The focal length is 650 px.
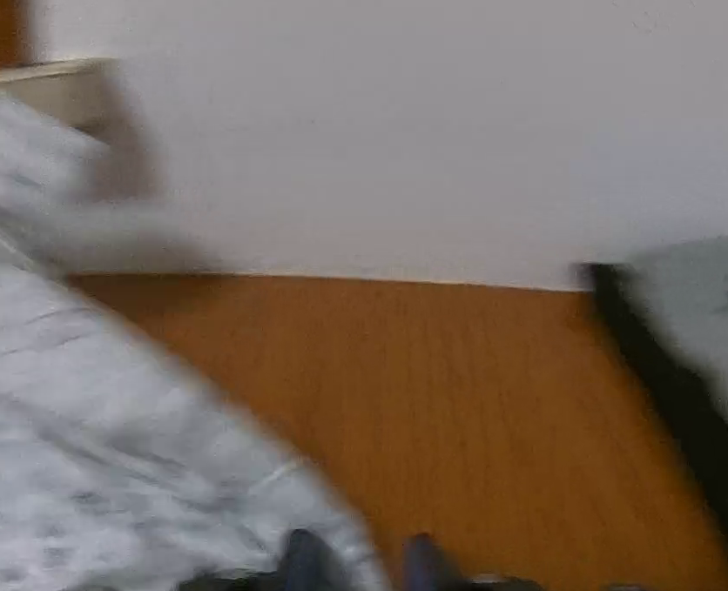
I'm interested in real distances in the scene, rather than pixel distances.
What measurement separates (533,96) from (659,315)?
0.12 meters

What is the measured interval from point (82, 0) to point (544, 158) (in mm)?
241

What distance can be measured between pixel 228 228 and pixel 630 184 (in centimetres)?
21.0

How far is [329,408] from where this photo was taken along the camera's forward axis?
0.784 ft

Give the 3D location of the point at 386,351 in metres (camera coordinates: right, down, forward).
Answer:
(0.010, 0.024, 0.277)

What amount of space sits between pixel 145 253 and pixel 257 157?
7.9 centimetres

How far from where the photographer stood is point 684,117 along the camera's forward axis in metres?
0.30

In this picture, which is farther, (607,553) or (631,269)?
(631,269)

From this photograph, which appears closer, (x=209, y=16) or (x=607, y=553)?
(x=607, y=553)

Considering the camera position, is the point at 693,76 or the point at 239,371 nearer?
the point at 239,371

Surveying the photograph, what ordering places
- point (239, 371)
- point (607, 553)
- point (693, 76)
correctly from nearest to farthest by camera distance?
point (607, 553) → point (239, 371) → point (693, 76)

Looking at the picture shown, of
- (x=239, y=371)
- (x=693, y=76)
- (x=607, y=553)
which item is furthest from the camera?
(x=693, y=76)

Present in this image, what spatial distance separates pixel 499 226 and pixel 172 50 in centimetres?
18.5

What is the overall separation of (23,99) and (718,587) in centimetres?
33.0

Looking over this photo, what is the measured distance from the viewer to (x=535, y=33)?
0.29 meters

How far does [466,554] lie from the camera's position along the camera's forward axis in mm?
178

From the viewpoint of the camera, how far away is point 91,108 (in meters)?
0.26

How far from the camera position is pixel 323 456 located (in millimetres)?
216

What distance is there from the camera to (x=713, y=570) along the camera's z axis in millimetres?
168

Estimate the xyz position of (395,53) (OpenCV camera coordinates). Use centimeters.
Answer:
(1.5, -11.5, 29.1)

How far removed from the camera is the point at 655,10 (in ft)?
0.92

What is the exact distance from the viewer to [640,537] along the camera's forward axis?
18.3 centimetres

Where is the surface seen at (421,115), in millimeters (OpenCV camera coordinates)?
(27, -88, 304)
